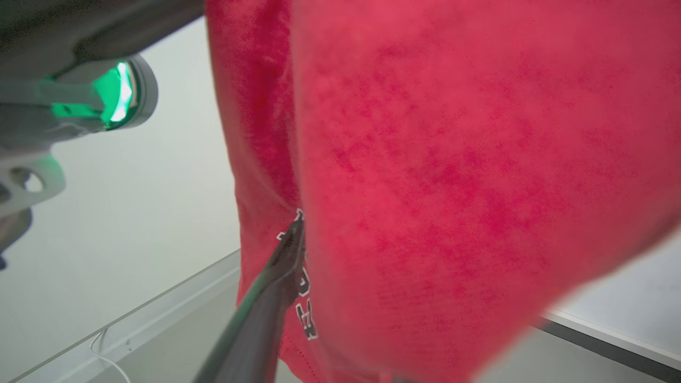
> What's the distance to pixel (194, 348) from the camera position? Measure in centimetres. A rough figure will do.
The depth is 58 cm.
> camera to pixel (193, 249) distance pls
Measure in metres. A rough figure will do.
The camera is 0.70 m from pixel (193, 249).
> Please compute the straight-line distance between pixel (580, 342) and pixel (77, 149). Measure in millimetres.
The distance is about 1093 mm.
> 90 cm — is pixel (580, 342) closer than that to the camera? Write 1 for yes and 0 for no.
1
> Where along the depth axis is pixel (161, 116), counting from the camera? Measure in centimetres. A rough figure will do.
About 56 cm.
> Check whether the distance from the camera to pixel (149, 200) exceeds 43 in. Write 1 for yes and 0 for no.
0
